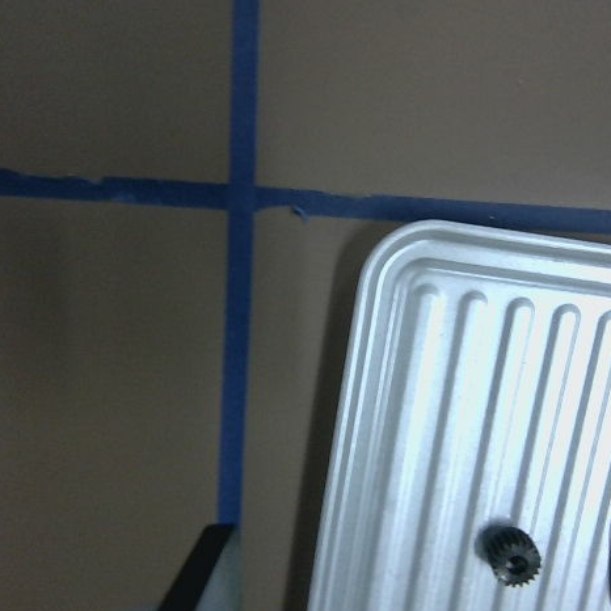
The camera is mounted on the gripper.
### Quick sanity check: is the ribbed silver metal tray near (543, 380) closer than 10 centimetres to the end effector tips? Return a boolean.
False

